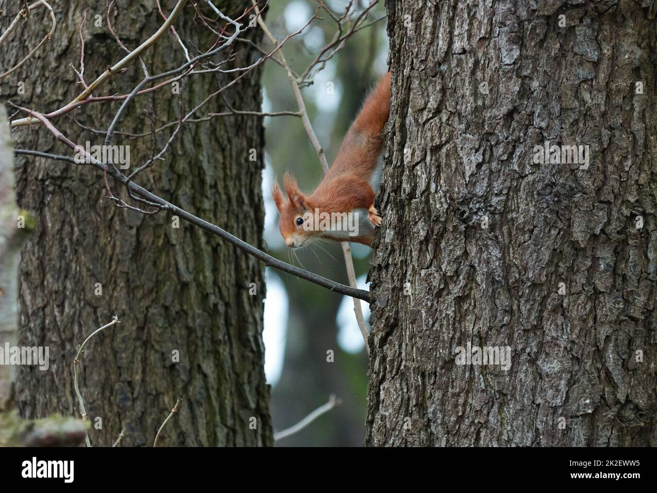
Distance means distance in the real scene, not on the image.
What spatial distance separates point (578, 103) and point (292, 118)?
347 inches

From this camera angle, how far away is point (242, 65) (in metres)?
3.97

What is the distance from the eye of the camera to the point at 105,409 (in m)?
3.43

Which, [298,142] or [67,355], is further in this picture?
[298,142]

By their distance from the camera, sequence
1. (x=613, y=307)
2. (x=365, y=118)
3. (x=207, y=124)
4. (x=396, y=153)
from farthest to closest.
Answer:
(x=207, y=124) > (x=365, y=118) > (x=396, y=153) > (x=613, y=307)

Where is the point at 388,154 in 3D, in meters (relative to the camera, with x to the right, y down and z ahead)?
(0.20, -0.31, 2.23)

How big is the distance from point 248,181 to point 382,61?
193 inches

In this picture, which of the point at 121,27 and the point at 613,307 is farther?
the point at 121,27

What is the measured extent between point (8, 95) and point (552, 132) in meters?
2.86

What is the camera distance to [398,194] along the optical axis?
84.5 inches

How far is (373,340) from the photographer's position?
2177 millimetres

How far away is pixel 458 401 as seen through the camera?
1.91 meters

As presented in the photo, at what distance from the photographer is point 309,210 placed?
355 centimetres

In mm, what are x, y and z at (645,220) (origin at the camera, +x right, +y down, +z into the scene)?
(884, -71, 1838)

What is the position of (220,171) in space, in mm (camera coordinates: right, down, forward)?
(-629, -433, 3844)

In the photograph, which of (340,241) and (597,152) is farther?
(340,241)

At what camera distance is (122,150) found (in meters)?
3.53

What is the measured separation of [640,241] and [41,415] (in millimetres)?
2970

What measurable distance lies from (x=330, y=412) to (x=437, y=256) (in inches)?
412

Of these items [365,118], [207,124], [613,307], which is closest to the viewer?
[613,307]

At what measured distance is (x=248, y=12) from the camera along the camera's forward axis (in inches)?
101

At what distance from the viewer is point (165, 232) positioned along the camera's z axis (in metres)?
3.60

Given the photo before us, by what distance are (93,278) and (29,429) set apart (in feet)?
7.87
